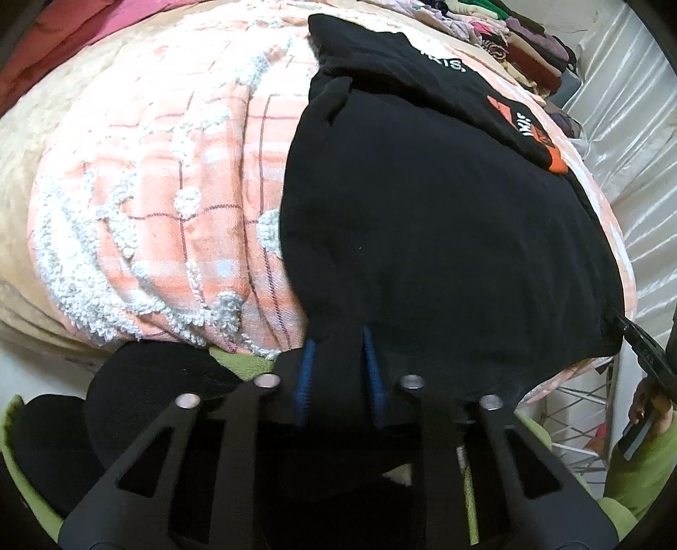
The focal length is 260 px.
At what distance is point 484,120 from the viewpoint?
20.0cm

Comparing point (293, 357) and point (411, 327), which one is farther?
point (411, 327)

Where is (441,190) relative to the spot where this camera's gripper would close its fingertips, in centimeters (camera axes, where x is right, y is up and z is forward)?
(6.0, 8.1, 0.8)

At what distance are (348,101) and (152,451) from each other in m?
0.196

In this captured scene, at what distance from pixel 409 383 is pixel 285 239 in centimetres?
7.7

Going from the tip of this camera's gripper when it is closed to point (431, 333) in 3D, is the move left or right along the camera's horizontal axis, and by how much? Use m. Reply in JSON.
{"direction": "right", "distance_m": 0.047}

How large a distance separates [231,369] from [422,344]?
9.7cm

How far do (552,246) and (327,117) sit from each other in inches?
7.81

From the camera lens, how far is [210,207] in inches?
4.35

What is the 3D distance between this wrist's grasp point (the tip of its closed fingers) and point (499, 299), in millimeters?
101

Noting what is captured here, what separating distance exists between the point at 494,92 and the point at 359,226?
0.399m

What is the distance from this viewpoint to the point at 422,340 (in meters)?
0.121

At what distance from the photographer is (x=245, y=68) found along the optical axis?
0.465ft

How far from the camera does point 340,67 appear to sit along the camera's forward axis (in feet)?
0.522

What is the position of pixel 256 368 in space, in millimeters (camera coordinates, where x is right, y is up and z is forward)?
(-41, -50, 120)

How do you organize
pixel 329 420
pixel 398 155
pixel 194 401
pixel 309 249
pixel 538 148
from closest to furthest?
pixel 194 401, pixel 329 420, pixel 309 249, pixel 398 155, pixel 538 148

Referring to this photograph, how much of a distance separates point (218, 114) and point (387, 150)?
0.325ft

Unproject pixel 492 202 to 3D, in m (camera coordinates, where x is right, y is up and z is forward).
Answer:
(0.105, 0.046, 0.151)

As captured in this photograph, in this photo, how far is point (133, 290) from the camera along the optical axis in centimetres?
10.3

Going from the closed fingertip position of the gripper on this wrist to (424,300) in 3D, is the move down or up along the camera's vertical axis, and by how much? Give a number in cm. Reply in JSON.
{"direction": "up", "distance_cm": 2.0}

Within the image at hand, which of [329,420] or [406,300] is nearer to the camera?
[329,420]

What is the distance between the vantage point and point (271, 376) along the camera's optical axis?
7.9cm

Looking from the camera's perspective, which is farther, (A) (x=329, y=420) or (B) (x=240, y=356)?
(B) (x=240, y=356)

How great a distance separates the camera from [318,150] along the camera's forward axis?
0.120 metres

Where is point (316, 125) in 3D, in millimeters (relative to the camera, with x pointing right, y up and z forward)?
(-11, 77, 123)

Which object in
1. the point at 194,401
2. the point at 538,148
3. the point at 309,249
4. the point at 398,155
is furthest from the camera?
the point at 538,148

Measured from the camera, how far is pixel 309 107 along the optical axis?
12.6cm
